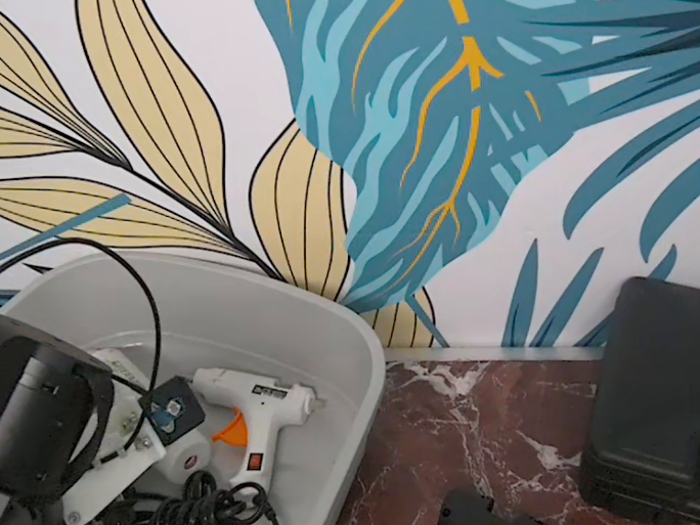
distance camera to the storage box at (321, 420): 56.1 centimeters
distance from camera to point (301, 148): 54.6 centimeters
point (16, 201) compared to point (407, 519), nearer: point (407, 519)
